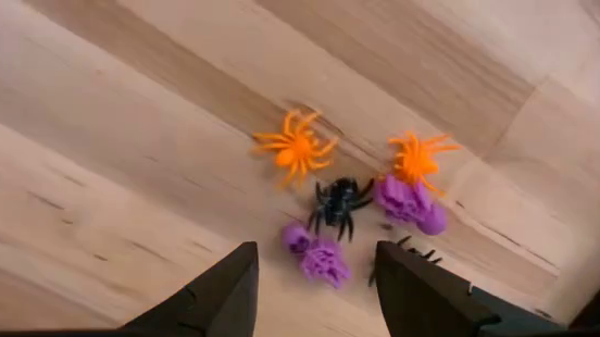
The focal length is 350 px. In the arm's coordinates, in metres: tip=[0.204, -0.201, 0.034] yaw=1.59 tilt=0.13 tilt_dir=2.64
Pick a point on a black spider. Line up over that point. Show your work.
Black spider: at (339, 204)
Going straight down, the gripper lands at: (306, 214)
Offset right in the picture: about 0.013 m
Offset up in the picture: about 0.005 m
Picture right, in the arm's axes = (cos(yaw), sin(yaw)) = (cos(1.59), sin(1.59)) = (-0.019, 1.000)
Picture up, in the arm's axes = (-sin(yaw), cos(yaw)) = (-1.000, -0.019)
Move = offset right * picture right + offset up * picture up = 0.013 * (-0.019, 1.000) + 0.005 * (-1.000, -0.019) = (-0.005, 0.013) m
New position = tip + move = (0.204, -0.201) + (-0.005, 0.013) = (0.199, -0.188) m
Distance to move = sqrt((-0.005)^2 + 0.013^2) = 0.014 m
Lined up before the move (within 0.02 m)? 0.014 < 0.02, so yes
